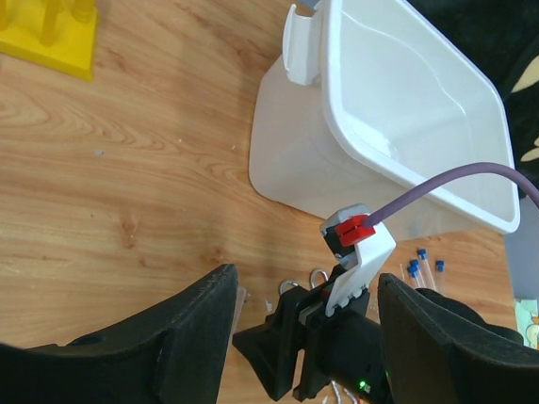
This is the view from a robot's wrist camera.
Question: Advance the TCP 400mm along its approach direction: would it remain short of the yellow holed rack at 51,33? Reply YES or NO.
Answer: NO

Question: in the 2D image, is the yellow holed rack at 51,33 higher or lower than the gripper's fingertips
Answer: higher

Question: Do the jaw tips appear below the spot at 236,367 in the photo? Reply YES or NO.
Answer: NO

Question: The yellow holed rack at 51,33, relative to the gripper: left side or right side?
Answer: left

